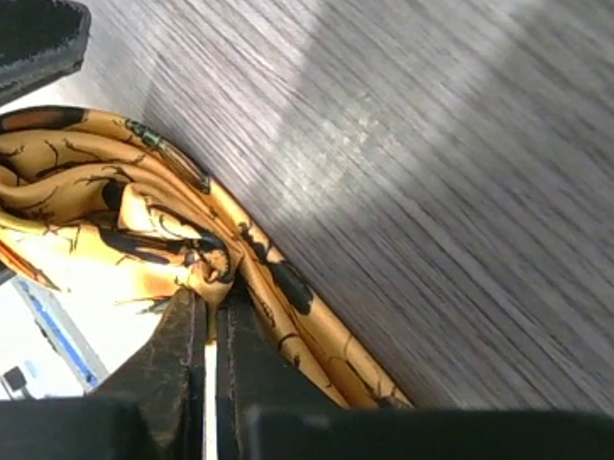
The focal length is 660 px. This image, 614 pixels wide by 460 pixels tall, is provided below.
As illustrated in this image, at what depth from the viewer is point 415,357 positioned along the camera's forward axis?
0.114 metres

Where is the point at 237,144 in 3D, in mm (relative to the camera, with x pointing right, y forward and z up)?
(-13, 123, 16)

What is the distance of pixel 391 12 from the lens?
0.080 meters

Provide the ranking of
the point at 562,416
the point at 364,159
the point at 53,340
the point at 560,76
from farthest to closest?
the point at 53,340
the point at 364,159
the point at 560,76
the point at 562,416

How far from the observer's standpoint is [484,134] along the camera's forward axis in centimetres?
7.9

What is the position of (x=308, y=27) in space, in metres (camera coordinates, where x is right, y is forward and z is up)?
(0.000, 0.092, 0.028)

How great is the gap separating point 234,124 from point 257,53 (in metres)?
0.019

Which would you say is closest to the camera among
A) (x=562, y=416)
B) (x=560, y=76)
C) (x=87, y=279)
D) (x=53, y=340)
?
(x=562, y=416)

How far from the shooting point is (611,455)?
36mm

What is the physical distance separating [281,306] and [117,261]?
0.034 meters

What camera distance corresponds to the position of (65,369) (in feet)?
1.492

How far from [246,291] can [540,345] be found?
0.205ft

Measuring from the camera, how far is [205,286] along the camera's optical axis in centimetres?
13.0

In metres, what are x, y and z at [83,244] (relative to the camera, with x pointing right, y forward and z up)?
(-0.045, 0.131, -0.003)

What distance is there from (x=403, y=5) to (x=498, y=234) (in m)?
0.030

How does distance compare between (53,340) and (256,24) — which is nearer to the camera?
(256,24)

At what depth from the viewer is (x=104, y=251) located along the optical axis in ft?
0.427

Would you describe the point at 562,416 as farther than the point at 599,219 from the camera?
No

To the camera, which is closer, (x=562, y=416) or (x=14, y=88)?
(x=562, y=416)

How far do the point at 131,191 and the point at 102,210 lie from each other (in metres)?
0.012

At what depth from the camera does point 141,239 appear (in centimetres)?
13.3

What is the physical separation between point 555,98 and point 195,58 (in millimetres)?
69

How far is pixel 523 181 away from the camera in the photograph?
0.259 ft
